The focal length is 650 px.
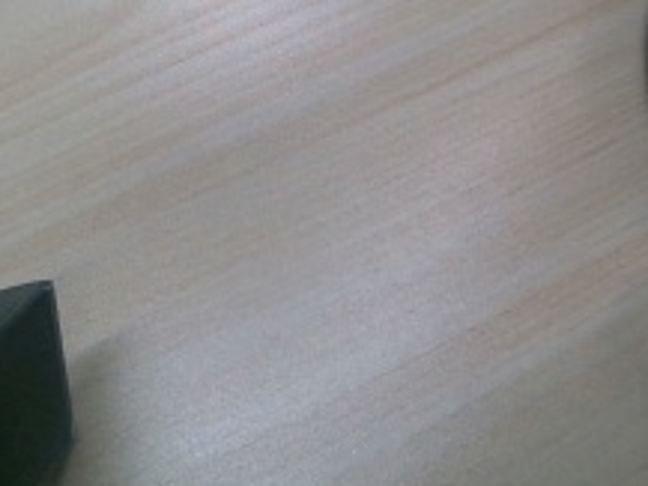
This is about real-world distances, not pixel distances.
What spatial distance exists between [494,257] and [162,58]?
0.080 m

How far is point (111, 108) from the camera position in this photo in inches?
5.21

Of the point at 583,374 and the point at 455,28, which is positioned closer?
the point at 583,374

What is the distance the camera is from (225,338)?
0.113 metres

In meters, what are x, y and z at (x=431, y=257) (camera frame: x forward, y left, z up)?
(0.121, -0.020, -0.003)

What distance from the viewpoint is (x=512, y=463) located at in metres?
0.105

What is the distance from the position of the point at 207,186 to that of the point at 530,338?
6.6cm

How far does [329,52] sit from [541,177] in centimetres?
5.1

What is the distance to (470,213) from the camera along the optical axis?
0.409 feet

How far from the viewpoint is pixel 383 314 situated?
0.116m

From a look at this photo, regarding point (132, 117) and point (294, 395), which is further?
point (132, 117)

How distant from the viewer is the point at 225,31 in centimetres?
14.1

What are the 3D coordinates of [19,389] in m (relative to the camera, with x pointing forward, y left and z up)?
(0.074, 0.036, -0.017)

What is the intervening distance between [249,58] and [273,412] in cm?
7.5

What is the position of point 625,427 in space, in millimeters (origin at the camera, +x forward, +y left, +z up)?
(108, -50, -31)

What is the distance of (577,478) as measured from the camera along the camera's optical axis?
0.342 ft

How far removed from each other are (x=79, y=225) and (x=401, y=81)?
0.071 meters

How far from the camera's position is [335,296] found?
4.61 inches

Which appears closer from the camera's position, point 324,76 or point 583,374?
point 583,374

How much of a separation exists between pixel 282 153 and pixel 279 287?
0.028 metres

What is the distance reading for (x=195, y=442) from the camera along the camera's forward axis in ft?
0.347
